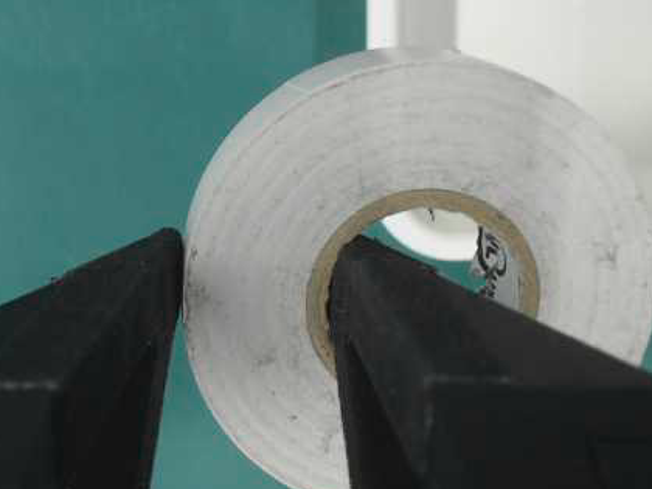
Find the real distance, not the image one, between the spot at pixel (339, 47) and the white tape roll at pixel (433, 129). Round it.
0.24 m.
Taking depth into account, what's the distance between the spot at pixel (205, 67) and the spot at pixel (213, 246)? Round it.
0.23 m.
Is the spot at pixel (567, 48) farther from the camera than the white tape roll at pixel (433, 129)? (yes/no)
Yes.
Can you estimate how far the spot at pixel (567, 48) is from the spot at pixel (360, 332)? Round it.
0.29 m.
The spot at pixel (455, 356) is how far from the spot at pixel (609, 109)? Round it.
0.31 m.
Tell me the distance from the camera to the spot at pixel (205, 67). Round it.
0.36 m.
